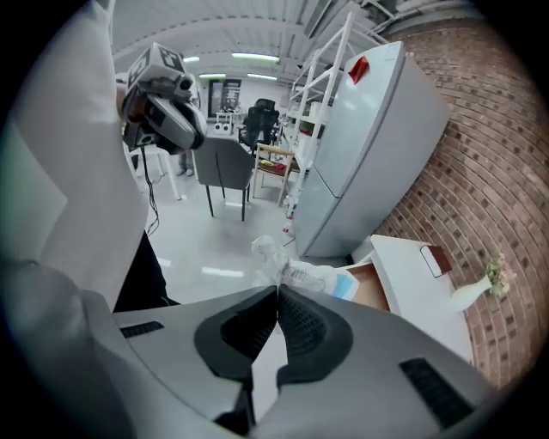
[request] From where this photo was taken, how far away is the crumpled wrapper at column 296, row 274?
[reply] ~4.7 inches.
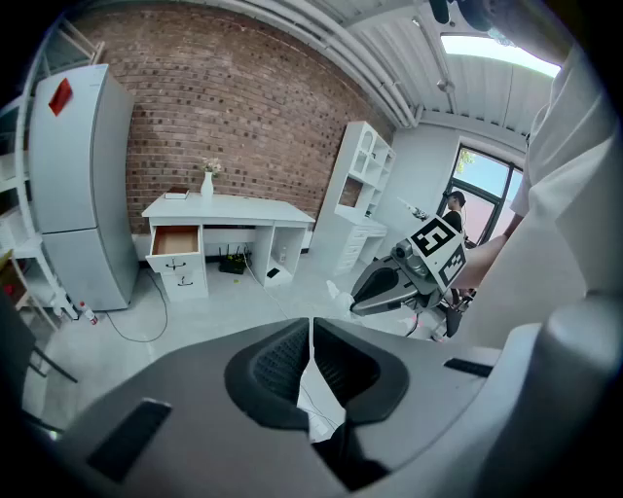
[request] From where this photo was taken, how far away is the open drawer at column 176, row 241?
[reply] ~34.1 inches.
